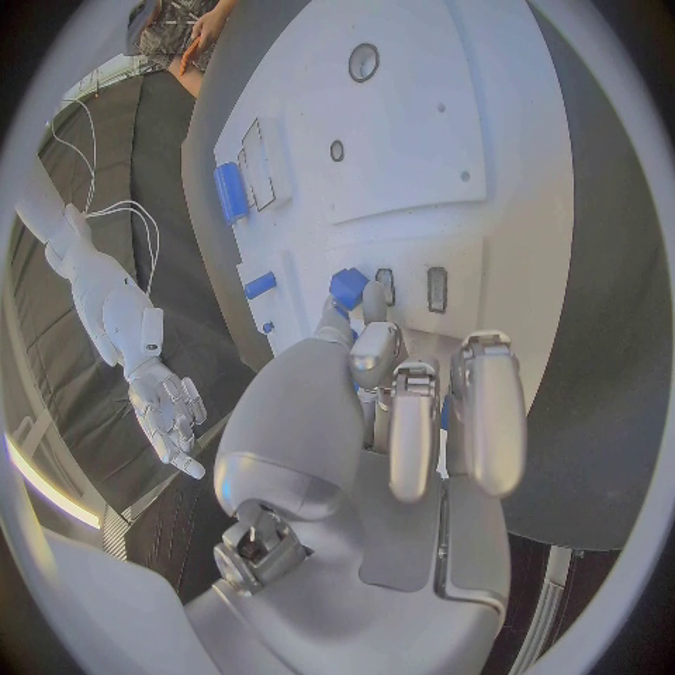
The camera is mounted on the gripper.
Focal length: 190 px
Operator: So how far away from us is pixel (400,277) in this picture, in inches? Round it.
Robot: 5
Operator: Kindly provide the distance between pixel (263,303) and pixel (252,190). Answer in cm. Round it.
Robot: 14
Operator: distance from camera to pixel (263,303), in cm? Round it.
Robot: 28
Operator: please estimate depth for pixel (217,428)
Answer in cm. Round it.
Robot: 105
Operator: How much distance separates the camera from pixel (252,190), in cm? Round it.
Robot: 18
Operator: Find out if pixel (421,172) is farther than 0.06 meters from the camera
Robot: yes
